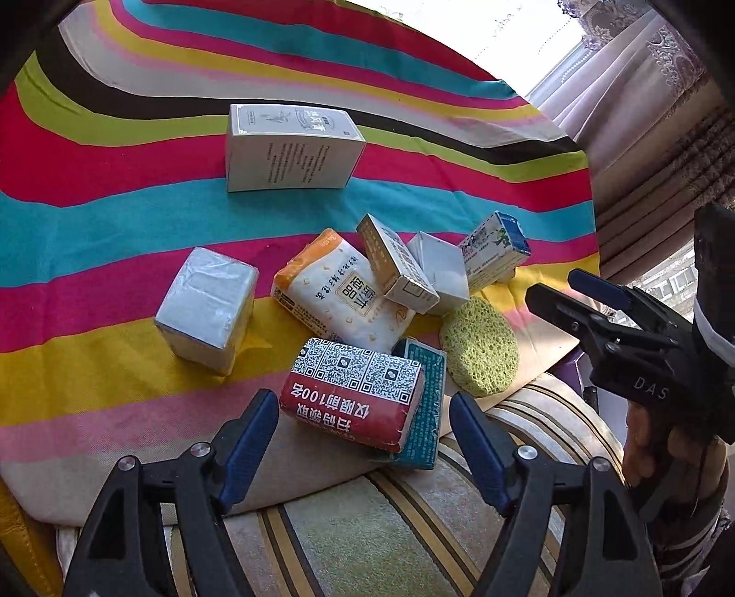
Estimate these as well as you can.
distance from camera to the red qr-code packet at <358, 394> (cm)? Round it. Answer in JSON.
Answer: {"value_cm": 11}
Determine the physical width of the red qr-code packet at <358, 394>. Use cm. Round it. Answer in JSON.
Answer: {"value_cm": 4}
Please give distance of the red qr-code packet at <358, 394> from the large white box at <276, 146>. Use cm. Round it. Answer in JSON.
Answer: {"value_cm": 16}
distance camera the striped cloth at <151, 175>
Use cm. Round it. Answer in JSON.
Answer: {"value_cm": 15}
